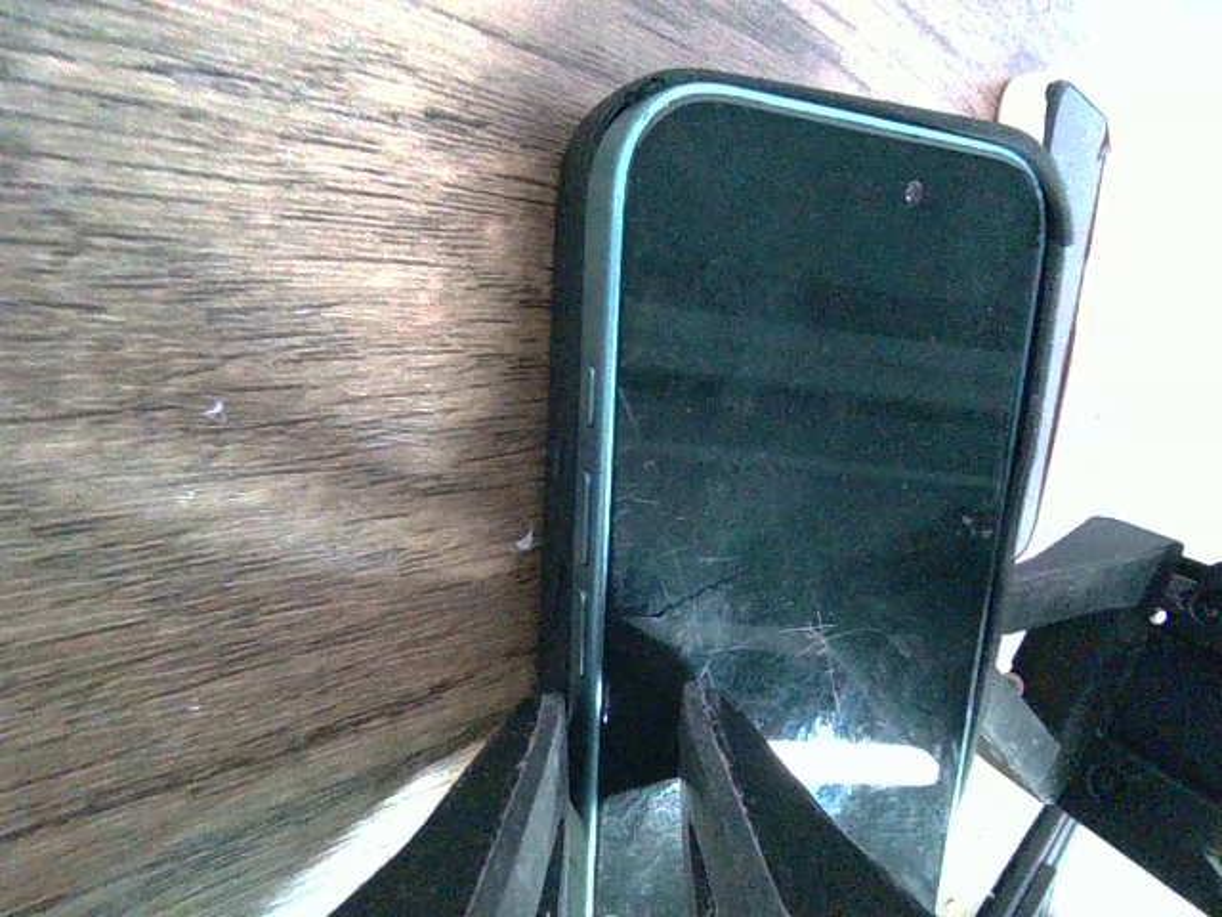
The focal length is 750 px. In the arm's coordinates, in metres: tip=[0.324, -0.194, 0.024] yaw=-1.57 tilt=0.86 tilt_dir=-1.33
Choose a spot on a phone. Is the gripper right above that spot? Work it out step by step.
Phone: pixel (808, 277)
Spot straight below the gripper: (623, 737)
Error right in the picture ≈ 0.023 m
Error up in the picture ≈ 0.056 m
Picture right, in the arm's axes = (cos(yaw), sin(yaw)) = (cos(-1.57), sin(-1.57)) = (0.001, -1.000)
Picture up, in the arm's axes = (-sin(yaw), cos(yaw)) = (1.000, 0.001)
Move = error right × picture right + error up × picture up = 0.023 × (0.001, -1.000) + 0.056 × (1.000, 0.001) = (0.056, -0.023) m
Goal = tip + move = (0.324, -0.194) + (0.056, -0.023) = (0.380, -0.217) m
Distance to move = √(0.056² + (-0.023)²) = 0.061 m
Lined up (within 0.02 m)? 0.061 ≥ 0.02, so no
